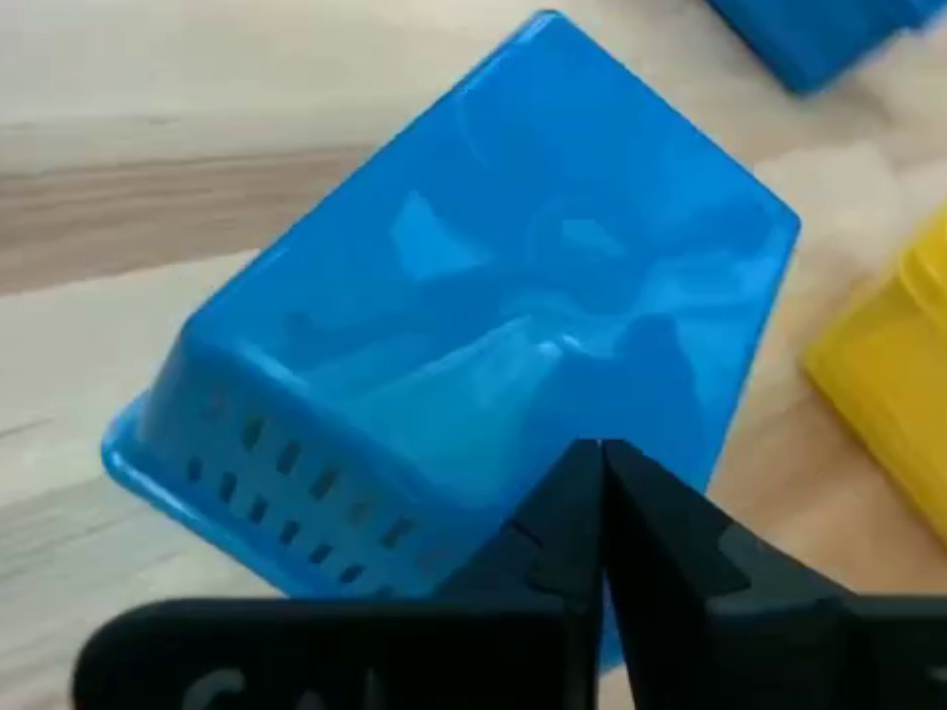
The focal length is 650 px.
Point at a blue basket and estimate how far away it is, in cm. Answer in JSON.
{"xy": [506, 305], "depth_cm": 11.1}
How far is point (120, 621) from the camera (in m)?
0.04
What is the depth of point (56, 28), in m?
0.16
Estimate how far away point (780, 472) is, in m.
0.21
